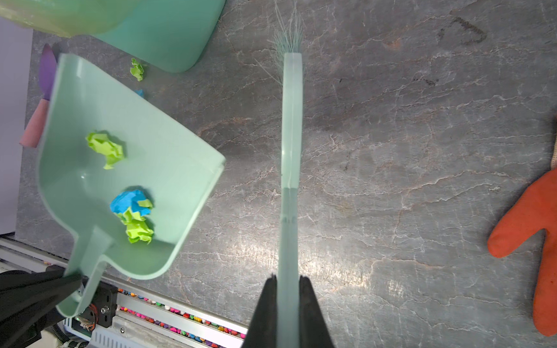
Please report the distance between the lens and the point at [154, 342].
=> Its depth is about 40.4 centimetres.
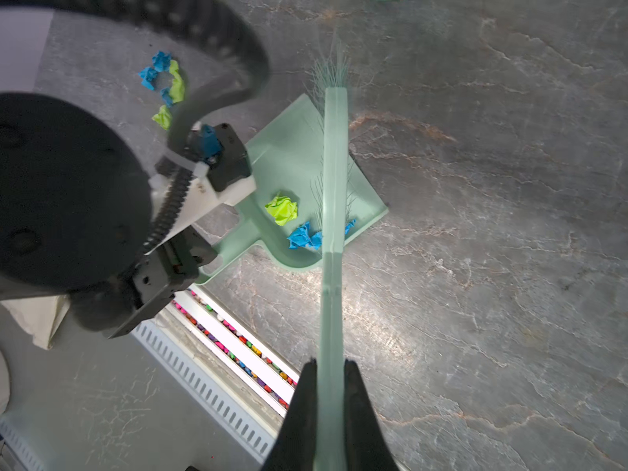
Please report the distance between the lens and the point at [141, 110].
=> Its depth is about 37.8 centimetres.
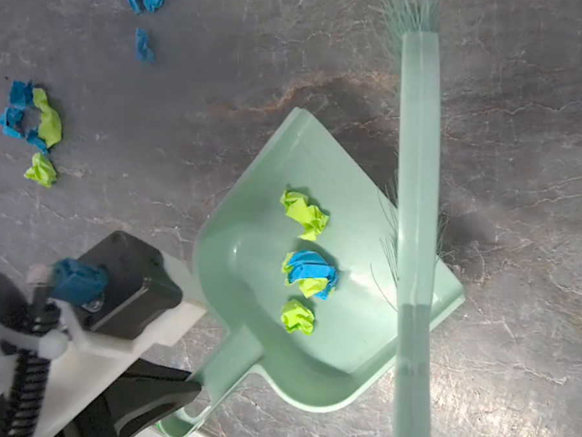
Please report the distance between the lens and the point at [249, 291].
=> Its depth is about 32.5 centimetres.
